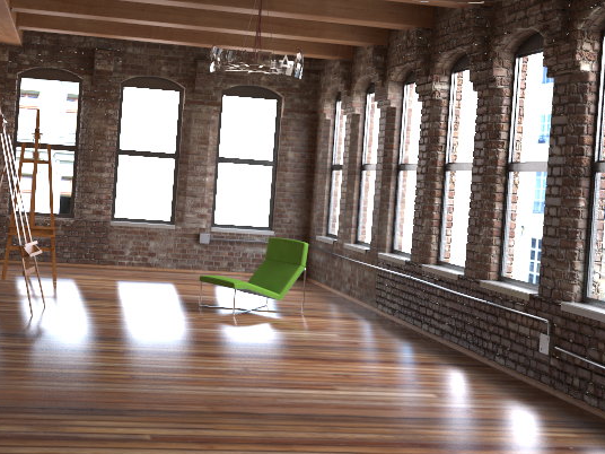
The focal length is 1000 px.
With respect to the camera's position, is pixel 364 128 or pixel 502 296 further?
pixel 364 128

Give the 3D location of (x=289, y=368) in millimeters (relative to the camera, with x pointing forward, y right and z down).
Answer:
(7705, -102, 1082)

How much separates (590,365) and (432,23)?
4.54m

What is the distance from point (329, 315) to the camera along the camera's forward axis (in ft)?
36.3

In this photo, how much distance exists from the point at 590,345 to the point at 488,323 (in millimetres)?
1702

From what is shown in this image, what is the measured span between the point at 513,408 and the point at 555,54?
2723 millimetres

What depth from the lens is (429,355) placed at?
8.89 metres

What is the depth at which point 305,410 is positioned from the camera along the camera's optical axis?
20.8 ft

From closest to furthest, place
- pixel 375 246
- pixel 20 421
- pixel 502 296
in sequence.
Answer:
pixel 20 421 → pixel 502 296 → pixel 375 246

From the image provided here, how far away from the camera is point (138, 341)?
8.38m

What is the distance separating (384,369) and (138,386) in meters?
2.21

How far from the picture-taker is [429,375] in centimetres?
789

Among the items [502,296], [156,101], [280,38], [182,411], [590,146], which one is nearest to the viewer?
[182,411]

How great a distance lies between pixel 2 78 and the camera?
13.9 meters

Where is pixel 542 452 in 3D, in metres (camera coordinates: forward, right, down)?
(5.77, 1.35, 1.27)

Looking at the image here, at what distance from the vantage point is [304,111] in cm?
1499

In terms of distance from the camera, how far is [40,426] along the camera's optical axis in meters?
5.42

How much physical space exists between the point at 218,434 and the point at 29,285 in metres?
6.75

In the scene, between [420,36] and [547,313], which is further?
[420,36]

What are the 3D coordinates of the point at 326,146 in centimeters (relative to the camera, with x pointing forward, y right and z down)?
(1464, 35, -118)

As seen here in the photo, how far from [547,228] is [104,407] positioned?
3704 mm

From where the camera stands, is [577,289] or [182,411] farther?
[577,289]

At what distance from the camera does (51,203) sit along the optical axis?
40.7ft
